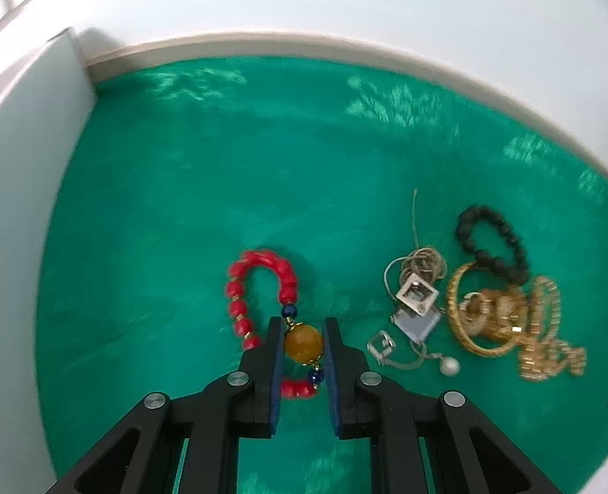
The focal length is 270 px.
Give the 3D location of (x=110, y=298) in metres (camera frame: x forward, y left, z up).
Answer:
(0.132, 0.116, -0.030)

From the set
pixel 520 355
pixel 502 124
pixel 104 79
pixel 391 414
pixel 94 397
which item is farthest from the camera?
pixel 502 124

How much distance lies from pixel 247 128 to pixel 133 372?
0.593 feet

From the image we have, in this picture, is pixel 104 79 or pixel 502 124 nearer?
pixel 104 79

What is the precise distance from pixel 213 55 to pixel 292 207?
15.9cm

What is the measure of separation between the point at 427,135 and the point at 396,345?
0.172 meters

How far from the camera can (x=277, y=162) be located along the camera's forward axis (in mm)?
179

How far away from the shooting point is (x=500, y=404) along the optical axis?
0.129 meters

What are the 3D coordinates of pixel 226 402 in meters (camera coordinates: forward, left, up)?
(0.067, 0.022, -0.044)

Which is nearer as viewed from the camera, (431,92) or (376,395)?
(376,395)

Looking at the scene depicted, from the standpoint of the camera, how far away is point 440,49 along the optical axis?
185mm

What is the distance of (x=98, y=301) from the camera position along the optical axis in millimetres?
130

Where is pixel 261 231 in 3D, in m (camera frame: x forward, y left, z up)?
(0.159, 0.025, 0.009)

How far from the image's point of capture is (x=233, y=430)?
0.064 meters

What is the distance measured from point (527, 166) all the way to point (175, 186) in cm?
34.2

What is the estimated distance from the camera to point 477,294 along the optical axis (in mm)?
153

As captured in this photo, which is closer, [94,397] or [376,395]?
[376,395]

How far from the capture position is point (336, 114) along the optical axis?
20.0cm

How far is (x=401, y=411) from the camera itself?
0.202ft

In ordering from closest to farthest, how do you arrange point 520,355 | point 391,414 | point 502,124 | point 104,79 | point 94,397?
point 391,414
point 94,397
point 520,355
point 104,79
point 502,124

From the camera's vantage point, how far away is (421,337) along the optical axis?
0.463 feet

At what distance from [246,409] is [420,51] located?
29.0cm

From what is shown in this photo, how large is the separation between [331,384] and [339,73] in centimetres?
22.1
